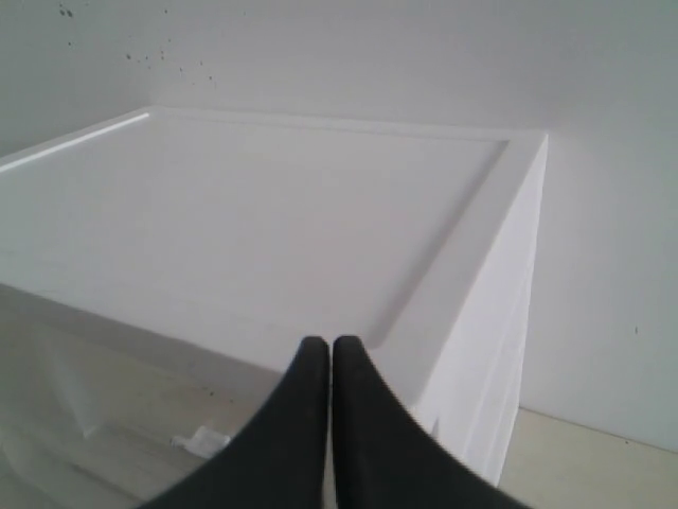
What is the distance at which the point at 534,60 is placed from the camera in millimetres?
300

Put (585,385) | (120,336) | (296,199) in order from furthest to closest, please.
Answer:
(585,385)
(296,199)
(120,336)

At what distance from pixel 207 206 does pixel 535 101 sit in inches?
7.84

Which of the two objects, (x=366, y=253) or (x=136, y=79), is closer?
(x=366, y=253)

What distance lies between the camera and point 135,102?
488 mm

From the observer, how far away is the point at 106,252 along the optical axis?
0.774ft

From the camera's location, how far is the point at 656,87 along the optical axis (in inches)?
10.90

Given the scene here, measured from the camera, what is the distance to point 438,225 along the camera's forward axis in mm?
230

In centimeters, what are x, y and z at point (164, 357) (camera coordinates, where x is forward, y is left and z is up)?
(18.1, 6.0, -4.4)

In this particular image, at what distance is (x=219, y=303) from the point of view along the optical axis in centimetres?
19.1

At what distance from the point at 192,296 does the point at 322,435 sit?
0.419ft

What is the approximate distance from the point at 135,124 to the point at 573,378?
1.302 ft

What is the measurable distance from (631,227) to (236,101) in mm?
299

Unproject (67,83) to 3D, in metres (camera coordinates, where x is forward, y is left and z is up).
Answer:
(0.524, 0.269, 0.146)

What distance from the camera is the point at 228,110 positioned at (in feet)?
1.428

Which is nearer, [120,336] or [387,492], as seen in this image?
[387,492]

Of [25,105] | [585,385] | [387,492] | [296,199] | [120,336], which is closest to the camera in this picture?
[387,492]

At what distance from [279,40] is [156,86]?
14.6cm

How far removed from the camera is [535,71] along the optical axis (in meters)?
0.303

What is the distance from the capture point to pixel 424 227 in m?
0.230

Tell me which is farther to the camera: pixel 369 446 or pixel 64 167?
pixel 64 167

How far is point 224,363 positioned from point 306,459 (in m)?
0.103

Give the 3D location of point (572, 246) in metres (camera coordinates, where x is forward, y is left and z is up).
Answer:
(0.340, -0.152, -0.010)
